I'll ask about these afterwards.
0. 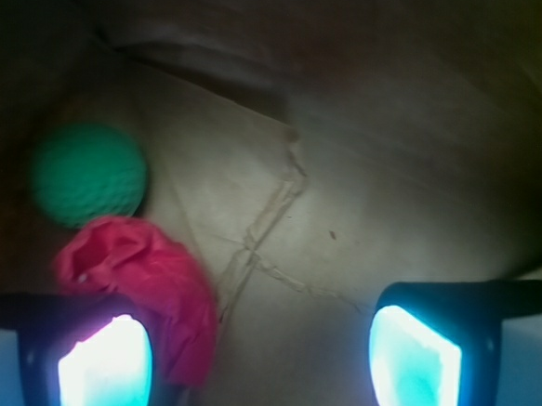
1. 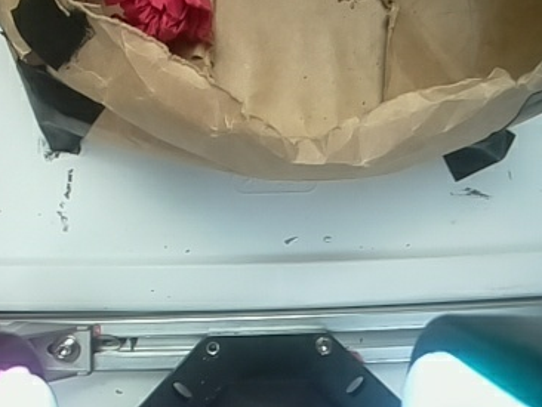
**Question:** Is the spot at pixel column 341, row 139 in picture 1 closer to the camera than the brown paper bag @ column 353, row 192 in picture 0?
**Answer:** No

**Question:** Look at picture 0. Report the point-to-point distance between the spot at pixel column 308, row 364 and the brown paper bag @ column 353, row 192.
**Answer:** 80 mm

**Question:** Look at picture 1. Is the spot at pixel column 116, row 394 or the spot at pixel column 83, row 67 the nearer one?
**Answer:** The spot at pixel column 83, row 67

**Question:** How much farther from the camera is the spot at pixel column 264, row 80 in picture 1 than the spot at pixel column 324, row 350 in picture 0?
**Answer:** 156 mm

